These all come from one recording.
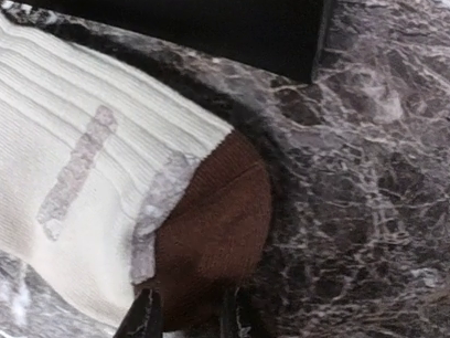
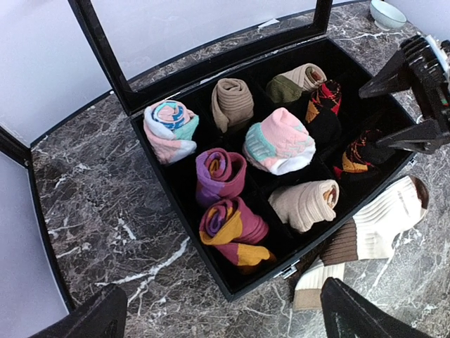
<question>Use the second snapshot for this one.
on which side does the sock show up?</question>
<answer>Right</answer>
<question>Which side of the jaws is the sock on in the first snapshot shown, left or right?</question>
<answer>Left</answer>
